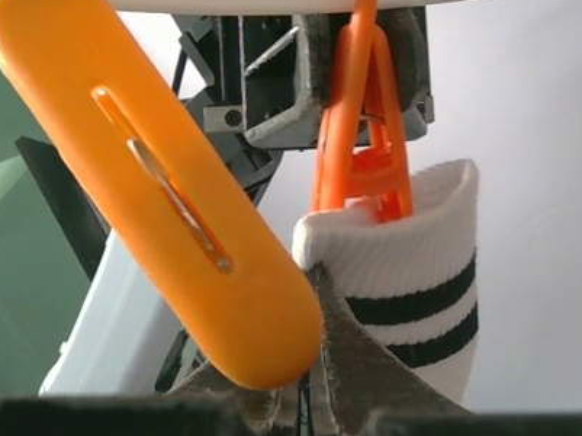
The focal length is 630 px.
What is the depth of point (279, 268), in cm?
8.6
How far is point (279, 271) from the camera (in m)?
0.086
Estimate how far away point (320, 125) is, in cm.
15.4
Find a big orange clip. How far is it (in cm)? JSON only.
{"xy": [164, 191], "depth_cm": 8.6}
